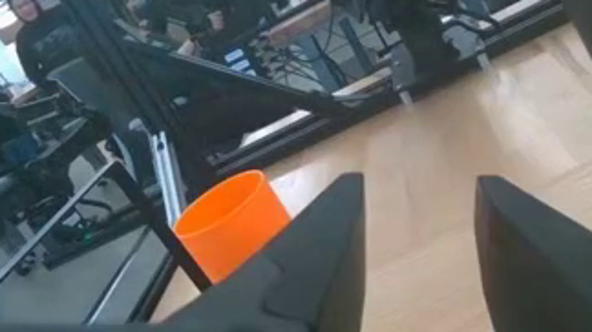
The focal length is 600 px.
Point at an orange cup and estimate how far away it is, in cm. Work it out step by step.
Pixel: (236, 217)
Endpoints: (192, 254), (271, 189)
Apparent span = sqrt((271 - 192)**2 + (254 - 189)**2) = 102 px
Physical span ~ 7.8 cm
Distance from the camera = focal length * physical span / apparent span = 600 * 7.8 / 102 = 45.9 cm
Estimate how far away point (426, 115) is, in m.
0.696
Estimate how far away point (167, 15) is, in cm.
216.6
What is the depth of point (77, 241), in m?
0.893
